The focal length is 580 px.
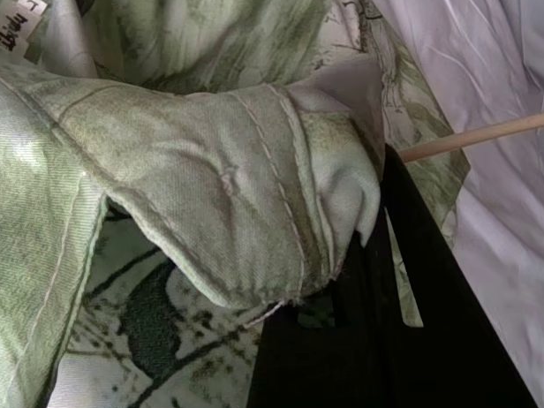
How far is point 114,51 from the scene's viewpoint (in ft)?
0.824

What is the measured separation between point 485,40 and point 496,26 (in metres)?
0.029

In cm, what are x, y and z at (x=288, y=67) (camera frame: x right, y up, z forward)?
(0.9, 7.4, 30.8)

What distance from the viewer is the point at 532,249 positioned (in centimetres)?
48.2

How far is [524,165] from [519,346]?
0.166m

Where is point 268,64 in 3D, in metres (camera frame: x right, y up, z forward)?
(-0.002, 0.074, 0.300)

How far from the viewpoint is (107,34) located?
0.813ft

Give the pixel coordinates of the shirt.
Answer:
(128, 146)

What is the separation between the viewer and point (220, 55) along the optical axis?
28.4 centimetres

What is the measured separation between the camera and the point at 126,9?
251mm

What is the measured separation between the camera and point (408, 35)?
447 millimetres

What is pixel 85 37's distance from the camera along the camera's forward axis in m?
0.216

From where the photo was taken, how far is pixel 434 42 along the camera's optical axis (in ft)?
1.527

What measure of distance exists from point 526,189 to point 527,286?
9.0 centimetres

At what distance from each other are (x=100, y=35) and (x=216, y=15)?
2.42 inches

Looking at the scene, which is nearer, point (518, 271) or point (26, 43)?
point (26, 43)
